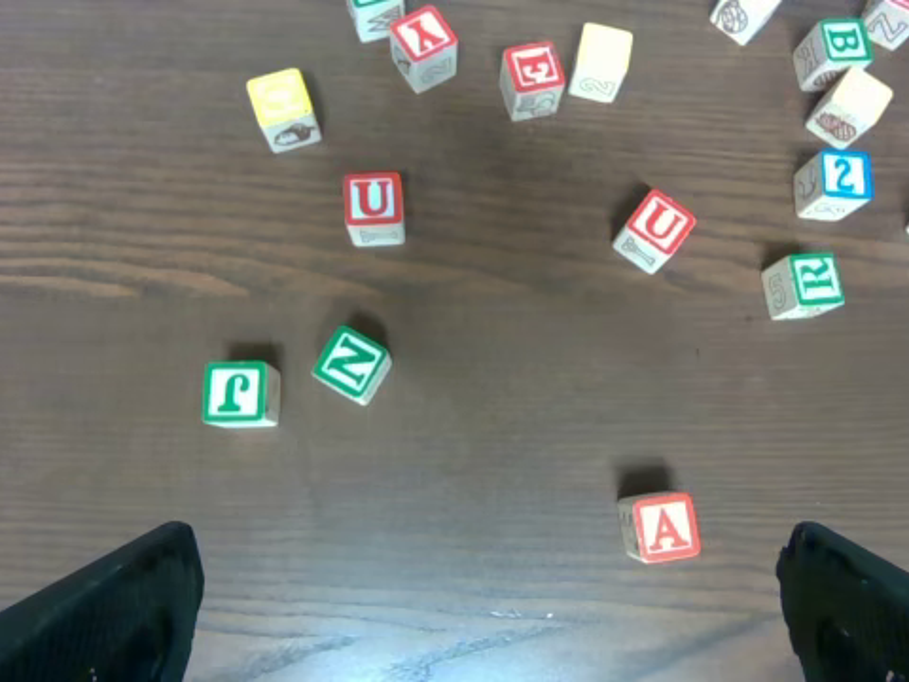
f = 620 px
1. Suppose the image were accidentally flipped horizontally. Would the blue-printed cube near 832,180 then show up to the right or left of the block near 659,226?
Left.
2. If y counts upward from the bottom of the image, does min(y of the green-printed cube near 353,368, y of the block near 659,226) equal the y of the green-printed cube near 353,368?
Yes.
3. Sweeping your eyes across the image from left to right, which do you reach first, the block near 659,226 or the green-printed cube near 353,368?
The green-printed cube.
4. Which way could the green-printed cube near 353,368 slide in the image and risk hitting the blue-printed cube near 832,180, right or left?
Right.
